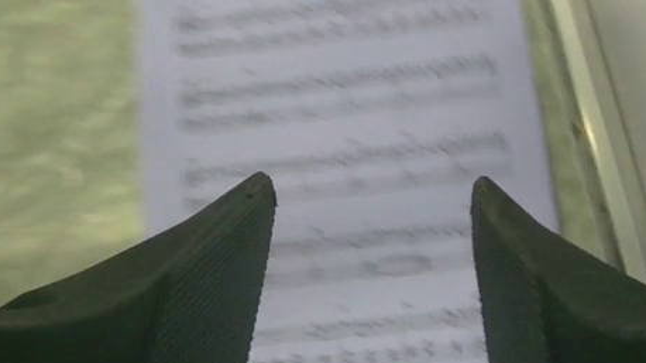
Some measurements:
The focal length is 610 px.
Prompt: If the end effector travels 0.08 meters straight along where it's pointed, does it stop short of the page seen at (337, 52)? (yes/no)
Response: Yes

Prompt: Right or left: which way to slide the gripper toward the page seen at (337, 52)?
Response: Left

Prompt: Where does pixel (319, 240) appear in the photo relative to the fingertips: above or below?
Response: Below

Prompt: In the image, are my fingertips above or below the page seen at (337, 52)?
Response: Below

